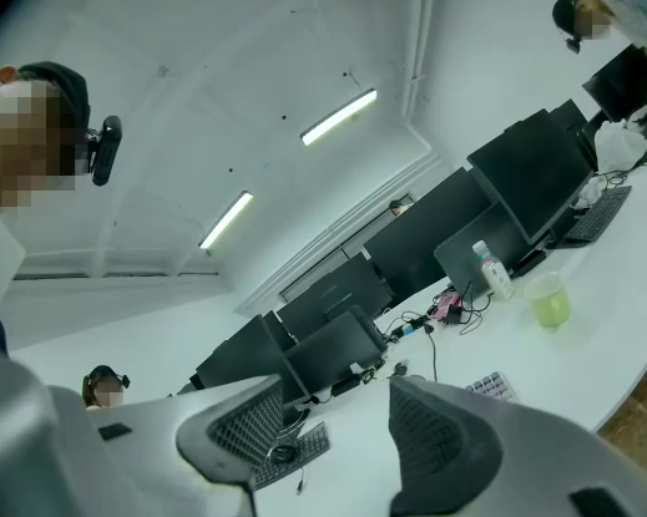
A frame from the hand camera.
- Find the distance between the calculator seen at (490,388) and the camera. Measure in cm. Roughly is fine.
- 21 cm
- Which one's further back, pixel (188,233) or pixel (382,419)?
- Pixel (188,233)
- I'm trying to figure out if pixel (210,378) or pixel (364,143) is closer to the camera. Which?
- Pixel (210,378)
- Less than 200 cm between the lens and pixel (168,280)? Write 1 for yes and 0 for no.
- 0
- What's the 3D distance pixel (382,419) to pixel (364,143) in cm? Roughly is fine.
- 376 cm
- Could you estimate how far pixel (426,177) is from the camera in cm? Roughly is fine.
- 304 cm
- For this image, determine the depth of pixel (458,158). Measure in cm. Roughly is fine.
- 258 cm
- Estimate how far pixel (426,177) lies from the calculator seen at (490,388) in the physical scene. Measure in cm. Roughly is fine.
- 367 cm
